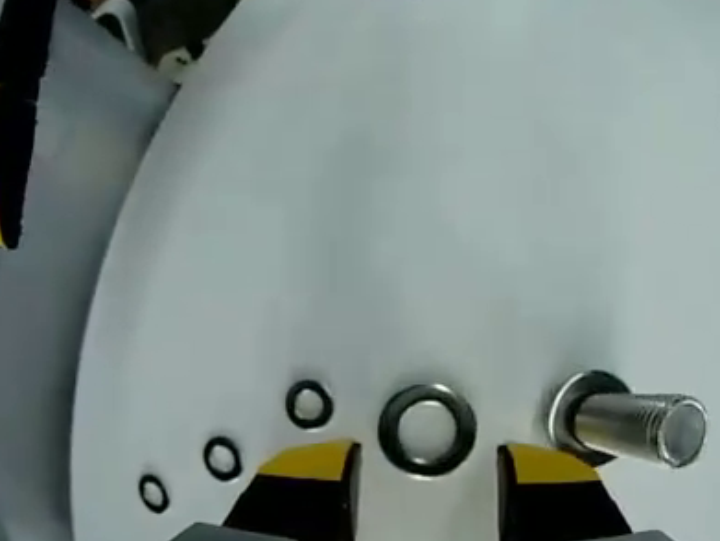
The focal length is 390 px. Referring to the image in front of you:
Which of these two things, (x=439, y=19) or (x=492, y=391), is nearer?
(x=492, y=391)

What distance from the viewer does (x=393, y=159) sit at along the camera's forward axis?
0.163 m

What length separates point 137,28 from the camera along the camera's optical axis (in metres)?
0.653

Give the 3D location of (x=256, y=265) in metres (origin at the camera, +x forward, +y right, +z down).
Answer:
(0.158, -0.043, -0.002)

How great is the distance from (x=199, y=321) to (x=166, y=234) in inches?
1.87

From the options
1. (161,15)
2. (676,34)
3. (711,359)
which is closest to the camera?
(711,359)

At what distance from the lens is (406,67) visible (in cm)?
17.9

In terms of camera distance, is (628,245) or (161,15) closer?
(628,245)

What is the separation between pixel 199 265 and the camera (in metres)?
0.162

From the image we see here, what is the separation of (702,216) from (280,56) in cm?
23.9

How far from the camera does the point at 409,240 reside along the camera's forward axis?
151 millimetres

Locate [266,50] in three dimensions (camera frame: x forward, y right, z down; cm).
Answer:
(19.8, -5.8, -12.7)

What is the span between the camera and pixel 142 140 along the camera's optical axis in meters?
0.194

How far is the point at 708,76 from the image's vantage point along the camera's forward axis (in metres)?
0.156

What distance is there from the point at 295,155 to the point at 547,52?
0.146m

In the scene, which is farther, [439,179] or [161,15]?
[161,15]

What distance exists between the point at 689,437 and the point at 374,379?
4.12 inches

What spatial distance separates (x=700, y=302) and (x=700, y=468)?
76 mm

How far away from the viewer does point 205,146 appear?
0.182 metres

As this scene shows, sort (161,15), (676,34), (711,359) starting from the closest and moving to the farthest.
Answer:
(711,359), (676,34), (161,15)

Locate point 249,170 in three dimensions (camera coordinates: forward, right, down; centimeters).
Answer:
(17.3, -5.2, -4.6)

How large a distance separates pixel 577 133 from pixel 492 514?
16.9 cm

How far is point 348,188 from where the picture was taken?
0.162 meters
